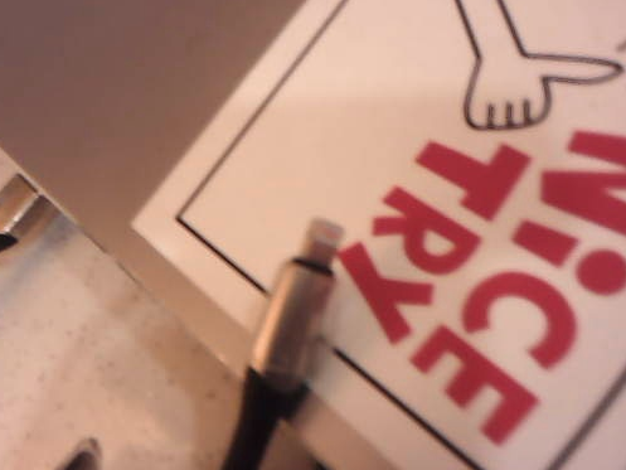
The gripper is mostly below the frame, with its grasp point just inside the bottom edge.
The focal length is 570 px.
Relative to the gripper's fingertips, the white sticker seen at (447, 187) is positioned 4.1 centimetres to the right, 4.1 centimetres up and 2.3 centimetres forward.
